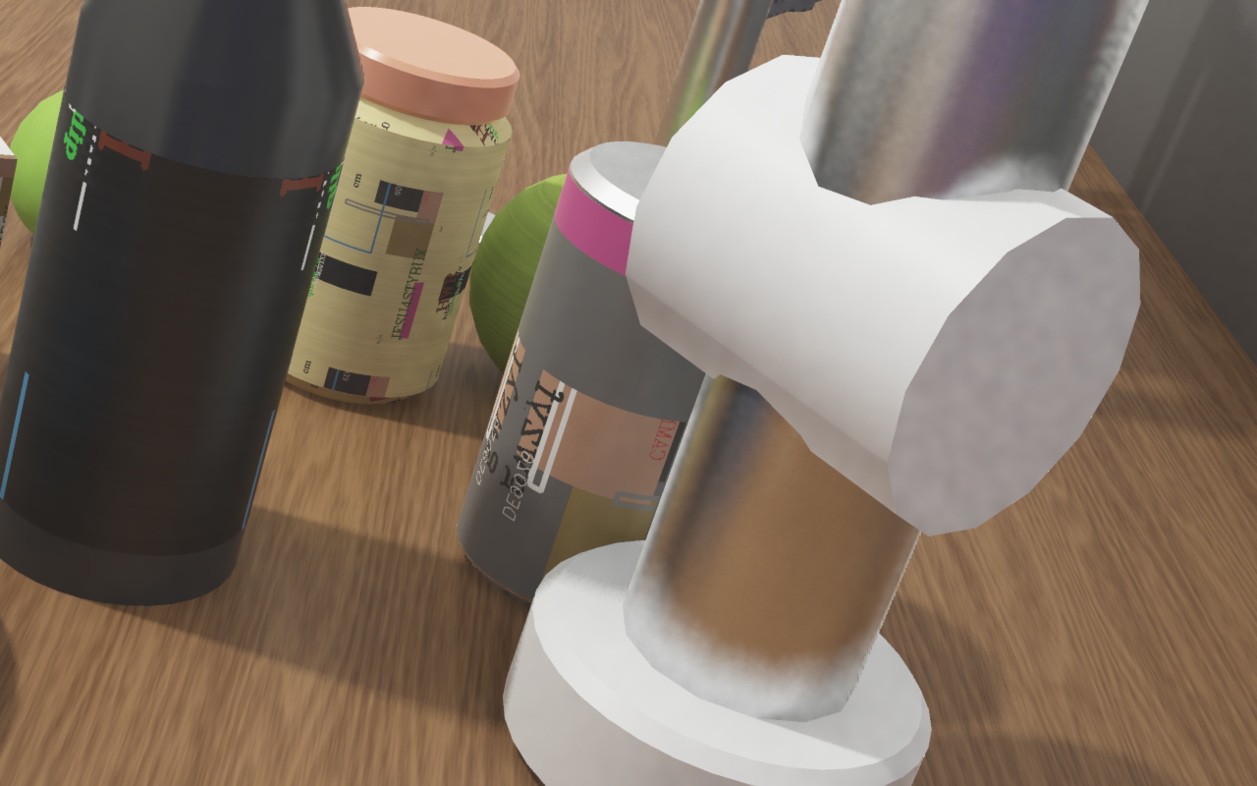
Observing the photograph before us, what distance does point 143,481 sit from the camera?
0.49 metres

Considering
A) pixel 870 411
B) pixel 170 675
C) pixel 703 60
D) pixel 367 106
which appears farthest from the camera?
pixel 703 60

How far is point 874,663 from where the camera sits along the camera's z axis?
1.703 feet

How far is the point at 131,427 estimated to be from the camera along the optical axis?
1.573 ft

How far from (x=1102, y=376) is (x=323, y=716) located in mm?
201

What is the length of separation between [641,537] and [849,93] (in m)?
0.16

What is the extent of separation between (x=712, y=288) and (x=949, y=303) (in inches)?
2.45

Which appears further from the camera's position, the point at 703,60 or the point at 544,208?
the point at 703,60

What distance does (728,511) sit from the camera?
46.3cm

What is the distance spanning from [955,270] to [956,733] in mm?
202

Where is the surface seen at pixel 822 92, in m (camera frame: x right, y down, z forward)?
(0.042, -0.065, 0.439)

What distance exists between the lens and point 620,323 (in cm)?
52.1

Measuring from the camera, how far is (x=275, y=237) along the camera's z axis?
470 millimetres

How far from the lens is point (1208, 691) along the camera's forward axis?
2.112 feet

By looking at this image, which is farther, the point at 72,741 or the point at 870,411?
the point at 72,741

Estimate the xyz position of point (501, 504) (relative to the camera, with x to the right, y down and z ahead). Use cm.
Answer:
(-3.5, 3.1, 55.3)

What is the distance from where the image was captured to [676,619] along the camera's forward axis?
477 millimetres
